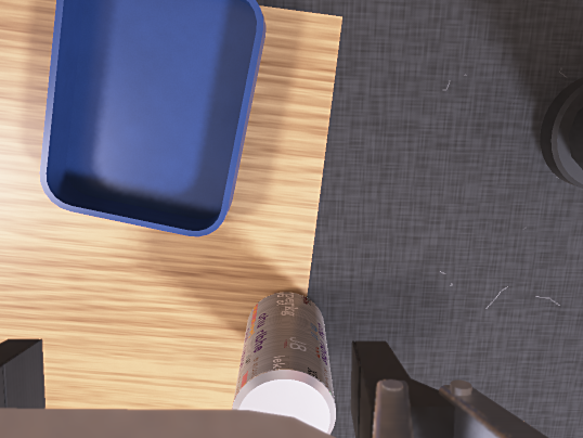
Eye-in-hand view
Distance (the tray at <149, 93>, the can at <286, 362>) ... 21.9 cm
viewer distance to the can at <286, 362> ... 30.9 cm
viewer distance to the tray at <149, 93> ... 36.9 cm
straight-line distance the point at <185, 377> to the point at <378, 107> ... 28.5 cm
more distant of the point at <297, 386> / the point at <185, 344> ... the point at <185, 344>
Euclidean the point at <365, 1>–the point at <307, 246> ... 19.3 cm
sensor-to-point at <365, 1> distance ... 35.3 cm
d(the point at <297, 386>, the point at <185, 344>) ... 16.0 cm
